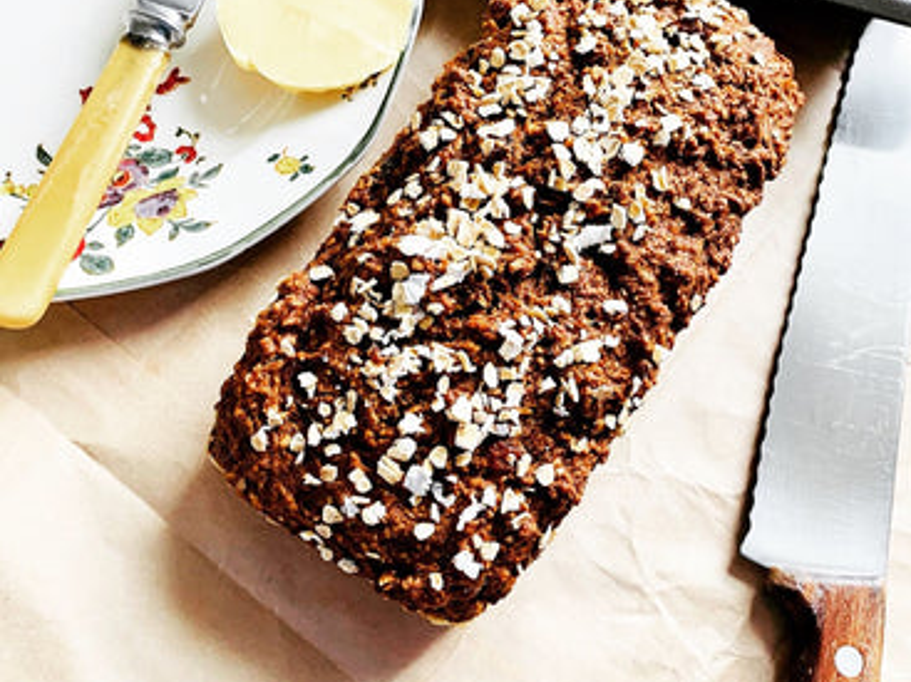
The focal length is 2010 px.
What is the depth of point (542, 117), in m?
0.60
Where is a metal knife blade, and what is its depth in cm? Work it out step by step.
Location: (852, 321)
Edge pixels: (807, 574), (902, 28)
Apparent size = sqrt((902 - 807)^2 + (574 - 28)^2) = 554 px
Physical size ≈ 18.0 cm
Distance = focal length * physical size / apparent size = 2010 * 18.0 / 554 = 65.3 cm
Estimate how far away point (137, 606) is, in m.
0.63
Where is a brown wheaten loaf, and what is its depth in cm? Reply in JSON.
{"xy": [510, 281], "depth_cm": 59.2}
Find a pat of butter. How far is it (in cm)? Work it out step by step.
Location: (316, 8)
Edge pixels: (219, 16), (413, 1)
Apparent size = sqrt((413 - 219)^2 + (16 - 1)^2) = 195 px
Physical size ≈ 6.3 cm
Distance = focal length * physical size / apparent size = 2010 * 6.3 / 195 = 64.9 cm
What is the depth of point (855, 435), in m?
0.64
